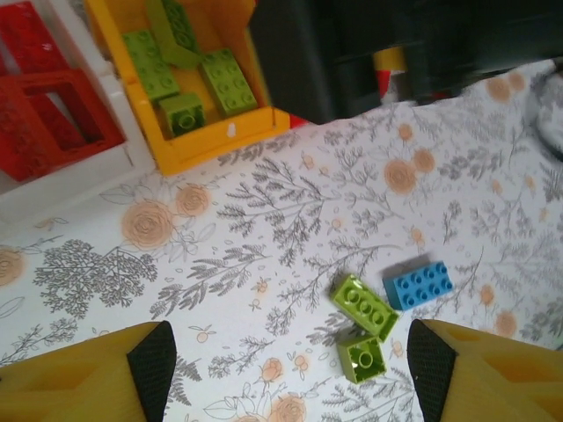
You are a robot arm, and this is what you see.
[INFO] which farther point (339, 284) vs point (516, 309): Point (516, 309).
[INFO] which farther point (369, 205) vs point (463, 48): Point (369, 205).
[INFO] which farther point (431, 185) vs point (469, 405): Point (431, 185).
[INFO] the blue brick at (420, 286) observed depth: 330 mm.
